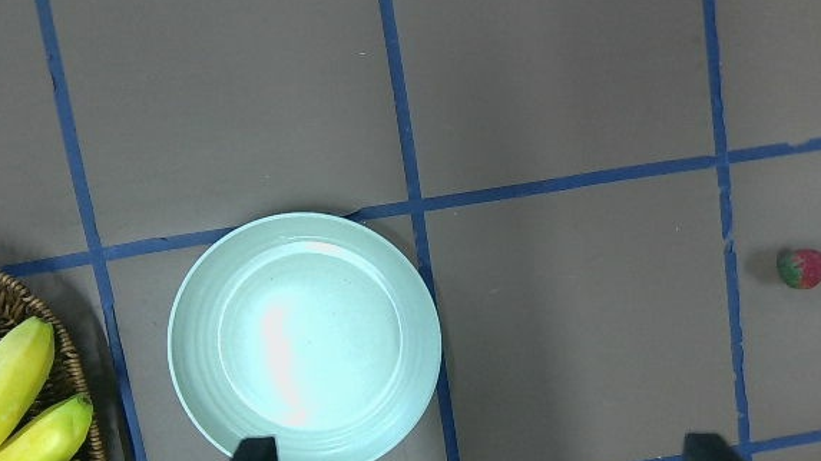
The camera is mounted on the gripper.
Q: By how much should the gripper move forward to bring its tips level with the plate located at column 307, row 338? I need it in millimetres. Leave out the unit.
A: 334
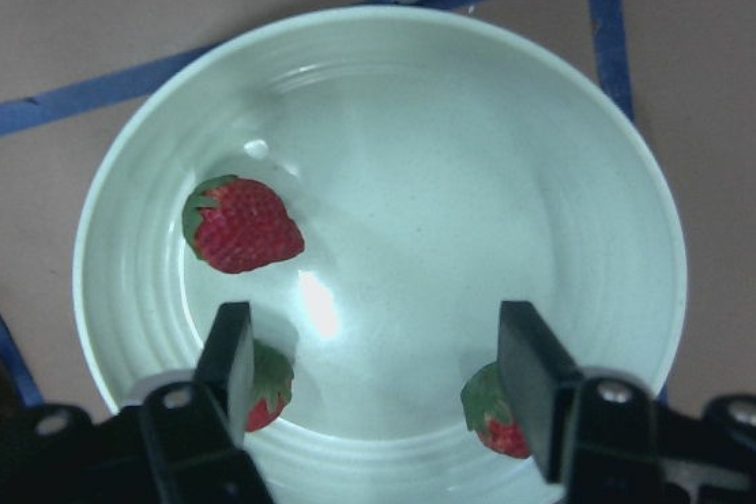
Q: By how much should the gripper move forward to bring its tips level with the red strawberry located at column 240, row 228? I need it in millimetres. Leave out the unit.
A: 35
